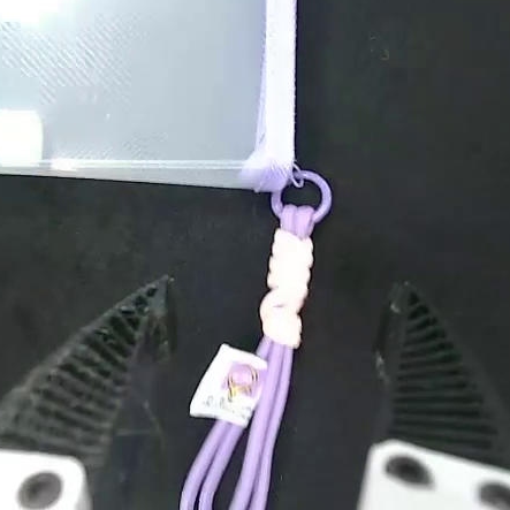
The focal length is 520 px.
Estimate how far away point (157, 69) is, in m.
0.208
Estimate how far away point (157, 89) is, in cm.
20.8
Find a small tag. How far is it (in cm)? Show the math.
Location: (229, 389)
Edge pixels: (219, 418), (242, 352)
Size in pixels = sqrt((242 - 219)^2 + (418 - 352)^2) = 70 px
Real size ≈ 2.9 cm
Depth = focal length * real size / size in pixels = 520 * 2.9 / 70 = 21.5 cm
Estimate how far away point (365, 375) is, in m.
0.218
